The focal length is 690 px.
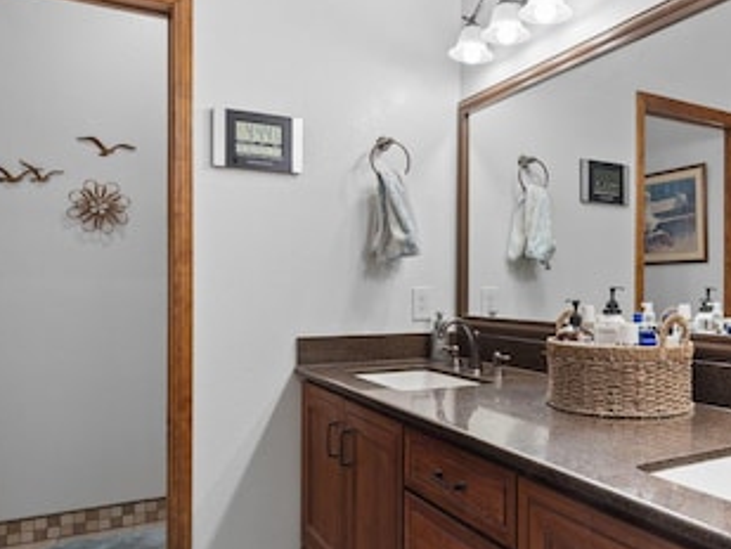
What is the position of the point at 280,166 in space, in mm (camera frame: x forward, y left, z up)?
(2396, 262, 353)

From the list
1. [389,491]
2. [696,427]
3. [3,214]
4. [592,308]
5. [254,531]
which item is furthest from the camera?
[3,214]

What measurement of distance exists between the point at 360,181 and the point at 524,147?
23.4 inches

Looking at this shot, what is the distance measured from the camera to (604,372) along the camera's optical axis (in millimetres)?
1420

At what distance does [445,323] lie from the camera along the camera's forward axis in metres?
2.52

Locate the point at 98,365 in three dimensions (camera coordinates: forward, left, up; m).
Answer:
(3.39, 1.18, -0.42)

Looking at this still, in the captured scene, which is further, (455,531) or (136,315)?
(136,315)

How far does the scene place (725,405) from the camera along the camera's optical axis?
1493 mm

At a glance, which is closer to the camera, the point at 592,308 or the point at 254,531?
the point at 592,308

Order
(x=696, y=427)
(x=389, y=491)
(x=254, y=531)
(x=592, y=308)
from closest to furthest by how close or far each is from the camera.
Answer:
(x=696, y=427) < (x=389, y=491) < (x=592, y=308) < (x=254, y=531)

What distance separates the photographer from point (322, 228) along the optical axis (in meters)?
2.48

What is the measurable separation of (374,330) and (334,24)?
1.09 meters

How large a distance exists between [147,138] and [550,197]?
2.05m

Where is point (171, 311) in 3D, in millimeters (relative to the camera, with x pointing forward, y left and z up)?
(2278, 579, -118)

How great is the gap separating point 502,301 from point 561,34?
91 cm

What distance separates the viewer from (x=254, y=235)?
2.39m

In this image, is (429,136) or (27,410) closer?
(429,136)

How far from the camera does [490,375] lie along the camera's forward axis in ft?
7.24

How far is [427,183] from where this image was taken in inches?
103

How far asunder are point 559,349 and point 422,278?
112 cm

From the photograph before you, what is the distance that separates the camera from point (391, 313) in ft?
8.42

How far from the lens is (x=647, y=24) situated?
178 centimetres

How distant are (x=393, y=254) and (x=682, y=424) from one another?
50.9 inches
